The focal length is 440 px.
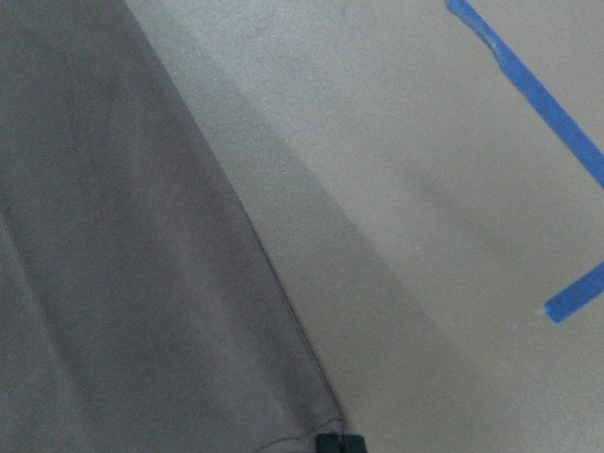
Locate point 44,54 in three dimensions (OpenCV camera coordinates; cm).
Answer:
(-14.2, -9.4, 23.8)

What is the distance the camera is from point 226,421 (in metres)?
0.196

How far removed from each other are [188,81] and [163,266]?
3.84 inches

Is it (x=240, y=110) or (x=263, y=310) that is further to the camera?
(x=240, y=110)

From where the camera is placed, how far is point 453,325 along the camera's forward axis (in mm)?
196

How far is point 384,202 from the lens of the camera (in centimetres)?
20.7

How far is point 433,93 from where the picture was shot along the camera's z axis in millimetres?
211

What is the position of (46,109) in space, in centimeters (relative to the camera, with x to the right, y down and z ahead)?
(-13.7, -6.2, 23.3)

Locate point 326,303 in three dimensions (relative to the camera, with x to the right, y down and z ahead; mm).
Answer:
(11, 37, 204)

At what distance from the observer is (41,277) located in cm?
21.9

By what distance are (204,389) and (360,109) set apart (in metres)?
0.152

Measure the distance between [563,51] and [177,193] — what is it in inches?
7.79

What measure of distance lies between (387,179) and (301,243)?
51mm

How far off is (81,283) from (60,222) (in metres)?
0.034

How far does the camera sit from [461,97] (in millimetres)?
210

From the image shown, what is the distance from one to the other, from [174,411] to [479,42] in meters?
0.228

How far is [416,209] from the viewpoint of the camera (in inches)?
8.06

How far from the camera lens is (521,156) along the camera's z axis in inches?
7.96

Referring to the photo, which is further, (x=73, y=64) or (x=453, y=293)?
(x=73, y=64)

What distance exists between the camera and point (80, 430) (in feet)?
0.670

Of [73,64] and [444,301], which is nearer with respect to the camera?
[444,301]
